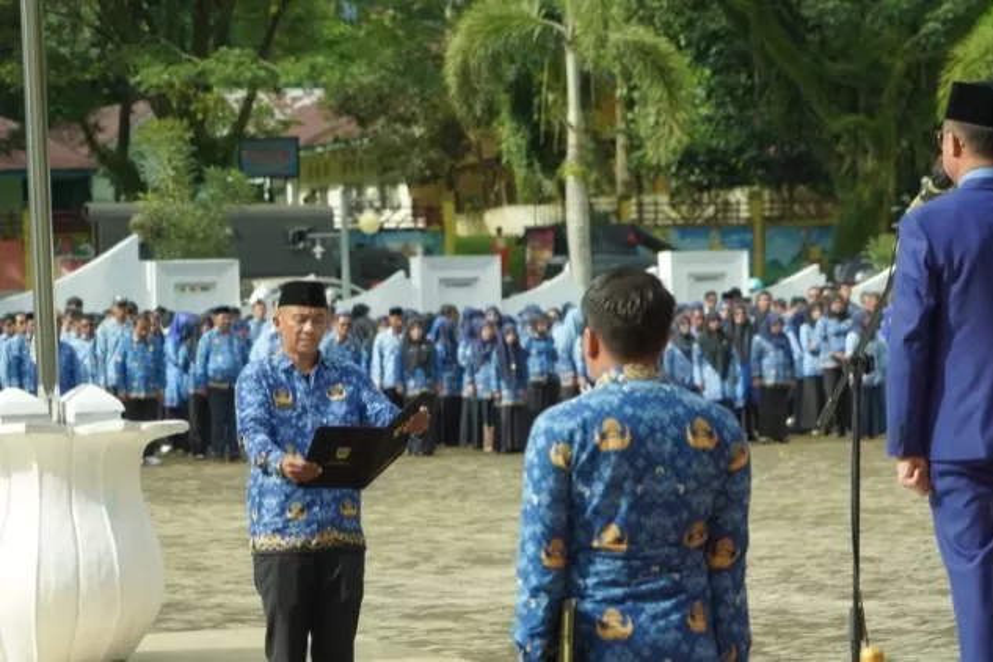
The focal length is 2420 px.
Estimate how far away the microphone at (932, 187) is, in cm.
790.8
